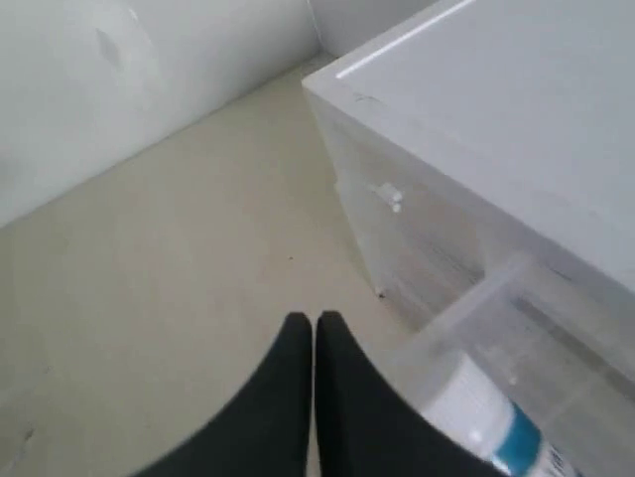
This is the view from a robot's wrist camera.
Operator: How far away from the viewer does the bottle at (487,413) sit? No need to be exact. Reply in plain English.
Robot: 6 inches, roughly.
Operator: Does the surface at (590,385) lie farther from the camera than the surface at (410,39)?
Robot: Nope
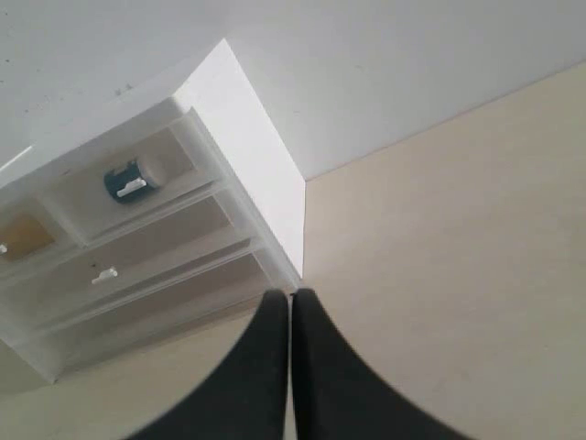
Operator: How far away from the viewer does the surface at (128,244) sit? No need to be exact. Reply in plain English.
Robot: 19 inches, roughly.
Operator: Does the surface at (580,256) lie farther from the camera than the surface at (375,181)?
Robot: Nope
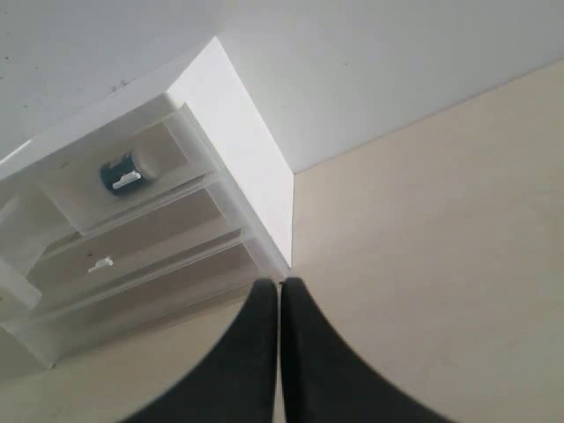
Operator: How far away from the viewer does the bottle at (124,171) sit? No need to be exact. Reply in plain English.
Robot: 17 inches, roughly.
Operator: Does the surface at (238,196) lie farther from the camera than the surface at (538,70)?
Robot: Nope
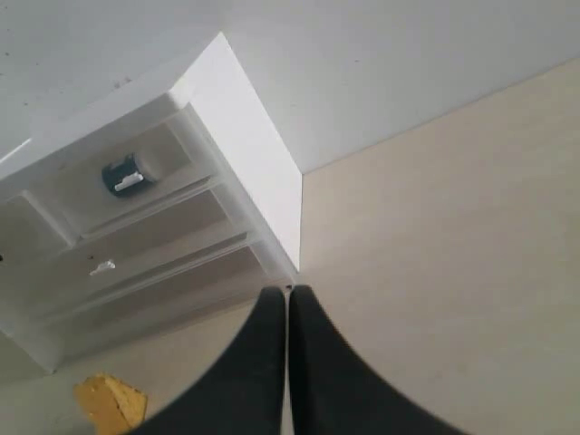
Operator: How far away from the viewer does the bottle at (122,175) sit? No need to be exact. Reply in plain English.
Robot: 17 inches, roughly.
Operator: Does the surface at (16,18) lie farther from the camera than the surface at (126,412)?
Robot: Yep
